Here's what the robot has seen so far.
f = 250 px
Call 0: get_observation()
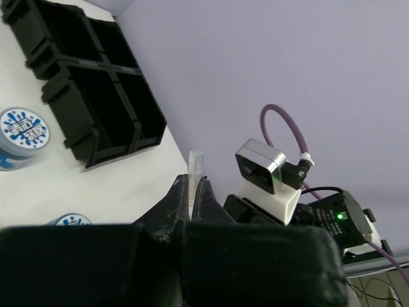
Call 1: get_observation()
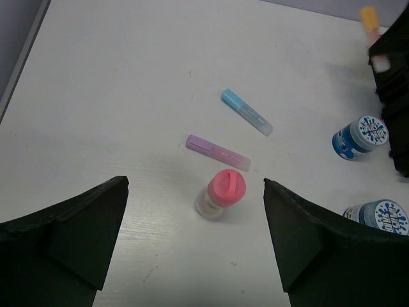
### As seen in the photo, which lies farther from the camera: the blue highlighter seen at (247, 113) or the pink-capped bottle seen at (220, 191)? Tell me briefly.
The blue highlighter sits farther back.

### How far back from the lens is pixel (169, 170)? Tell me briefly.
Depth: 0.420 m.

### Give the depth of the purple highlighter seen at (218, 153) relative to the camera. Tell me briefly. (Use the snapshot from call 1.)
0.433 m or so.

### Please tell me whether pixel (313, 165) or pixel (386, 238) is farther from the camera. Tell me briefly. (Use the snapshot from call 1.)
pixel (313, 165)

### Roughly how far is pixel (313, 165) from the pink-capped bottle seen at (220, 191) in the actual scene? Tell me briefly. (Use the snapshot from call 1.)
That's roughly 0.262 m.

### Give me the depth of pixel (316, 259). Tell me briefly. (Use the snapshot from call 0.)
Pixel (316, 259) sits about 0.031 m away.

